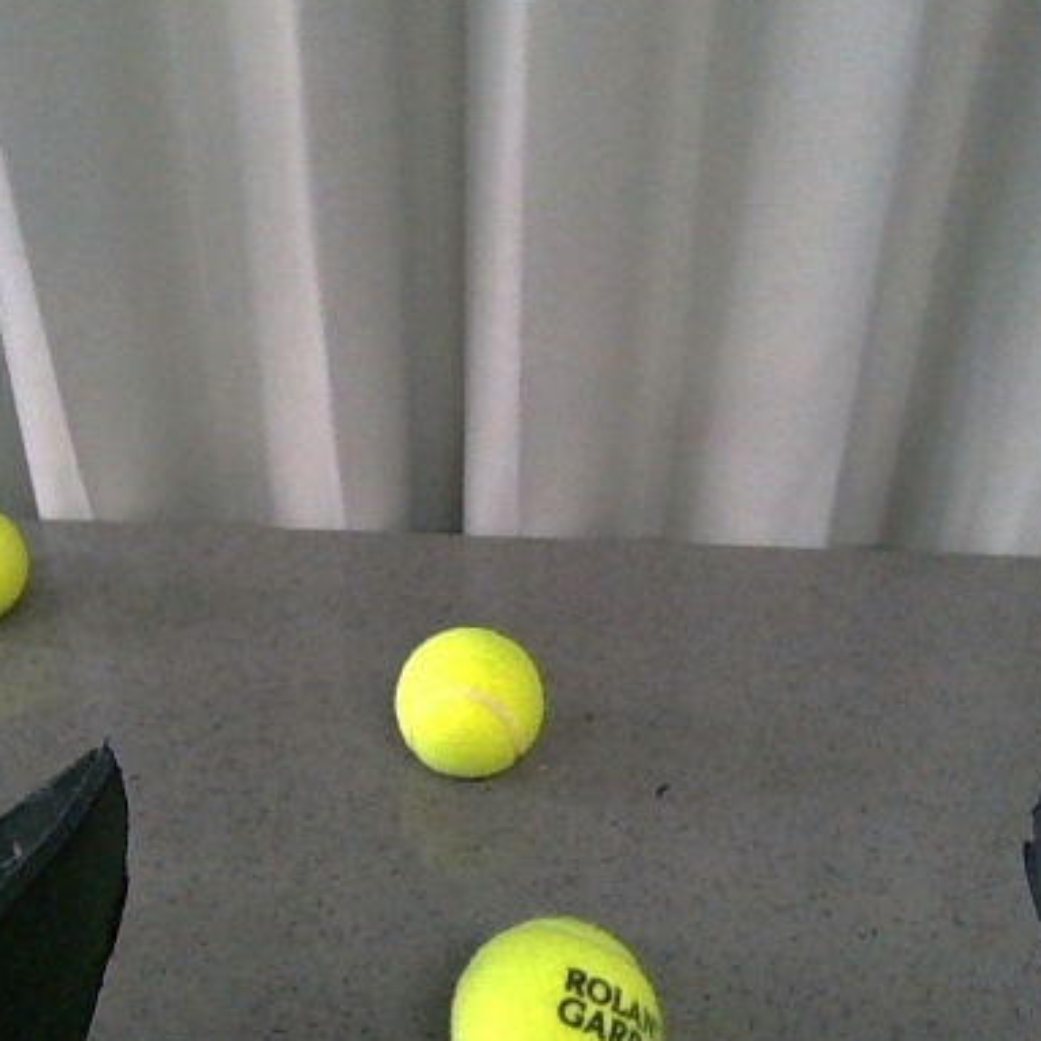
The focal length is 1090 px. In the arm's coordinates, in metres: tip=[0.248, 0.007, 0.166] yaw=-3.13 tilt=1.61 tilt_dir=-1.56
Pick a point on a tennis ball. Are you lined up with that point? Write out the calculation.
Tennis ball: at (558, 1026)
Spot straight below the gripper: below the picture
Error right in the picture ≈ 0.012 m
Error up in the picture ≈ 0.143 m
Picture right, in the arm's axes = (cos(yaw), sin(yaw)) = (cos(-3.13), sin(-3.13)) = (-1.000, -0.012)
Picture up, in the arm's axes = (-sin(yaw), cos(yaw)) = (0.012, -1.000)
Move = error right * picture right + error up * picture up = 0.012 * (-1.000, -0.012) + 0.143 * (0.012, -1.000) = (-0.010, -0.143) m
Goal = tip + move = (0.248, 0.007) + (-0.010, -0.143) = (0.238, -0.136) m
Distance to move = sqrt((-0.010)^2 + (-0.143)^2) = 0.143 m
Lined up (within 0.02 m)? 0.143 >= 0.02, so no
